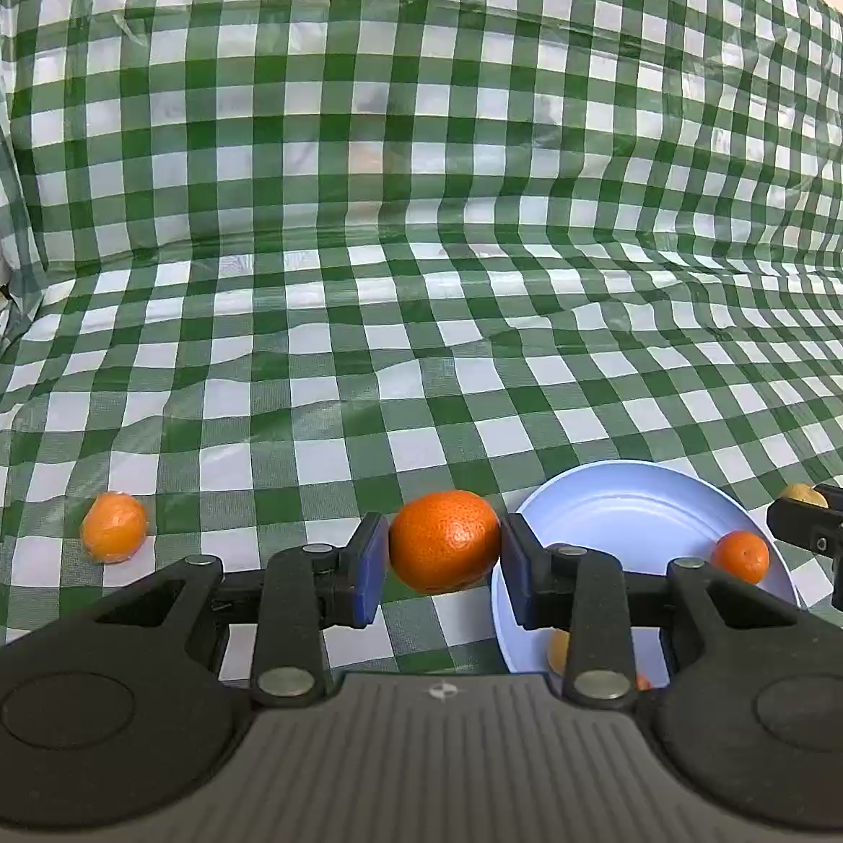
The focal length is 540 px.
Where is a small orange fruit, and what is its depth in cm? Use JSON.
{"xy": [444, 538], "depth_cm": 14.2}
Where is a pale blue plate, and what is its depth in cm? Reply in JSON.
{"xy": [648, 514], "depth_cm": 33.1}
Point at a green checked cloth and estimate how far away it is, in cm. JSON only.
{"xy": [363, 212], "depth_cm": 50.0}
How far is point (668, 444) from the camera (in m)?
0.387
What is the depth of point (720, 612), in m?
0.081
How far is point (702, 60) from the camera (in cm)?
49.3
